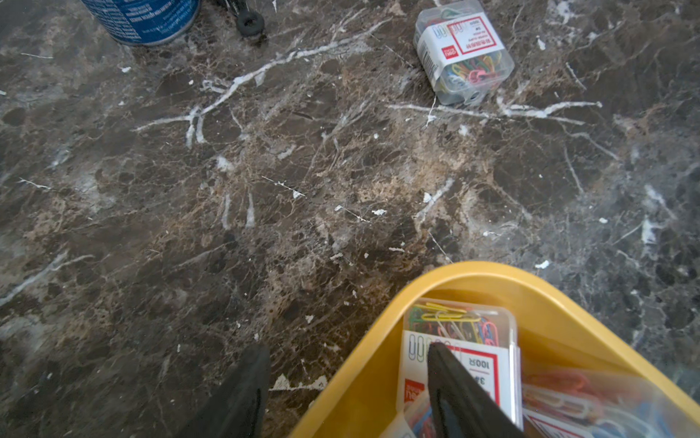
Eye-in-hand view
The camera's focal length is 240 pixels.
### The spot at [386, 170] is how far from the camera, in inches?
~7 inches

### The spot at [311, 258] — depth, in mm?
~163 millimeters

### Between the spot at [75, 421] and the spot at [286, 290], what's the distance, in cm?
~13 centimeters

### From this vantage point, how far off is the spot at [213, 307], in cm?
~15 centimeters

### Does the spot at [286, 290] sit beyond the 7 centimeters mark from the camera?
Yes

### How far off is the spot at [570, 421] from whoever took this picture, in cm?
~10 centimeters

